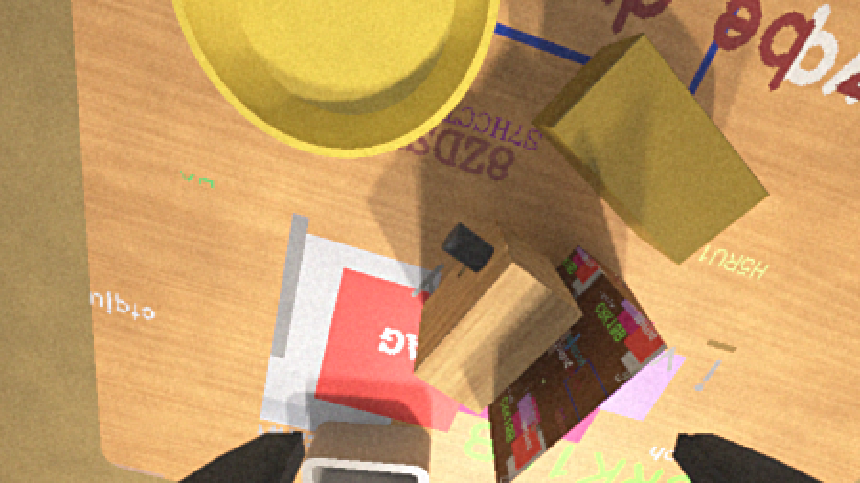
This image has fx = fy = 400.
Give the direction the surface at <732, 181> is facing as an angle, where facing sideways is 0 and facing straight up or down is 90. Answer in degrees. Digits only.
90
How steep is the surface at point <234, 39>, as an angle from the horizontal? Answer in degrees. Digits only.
48
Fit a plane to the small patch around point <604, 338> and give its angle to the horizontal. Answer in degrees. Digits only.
90
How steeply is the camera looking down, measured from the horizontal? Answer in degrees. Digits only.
71
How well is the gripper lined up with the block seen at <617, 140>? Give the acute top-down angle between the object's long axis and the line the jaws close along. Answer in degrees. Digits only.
43
